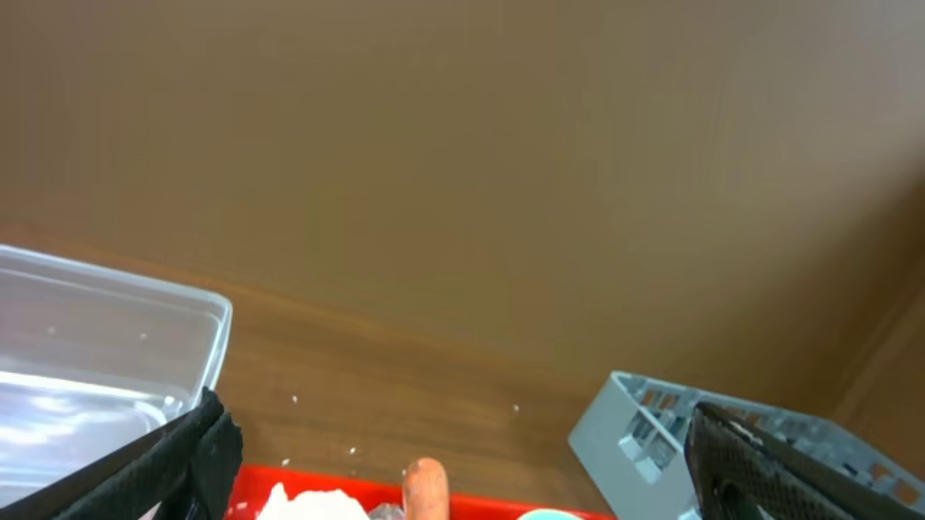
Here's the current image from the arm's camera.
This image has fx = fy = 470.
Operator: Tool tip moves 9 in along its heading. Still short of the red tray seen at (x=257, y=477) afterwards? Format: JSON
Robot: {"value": false}
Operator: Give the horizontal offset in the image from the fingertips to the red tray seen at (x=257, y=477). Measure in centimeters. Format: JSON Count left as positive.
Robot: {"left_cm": 14.7}
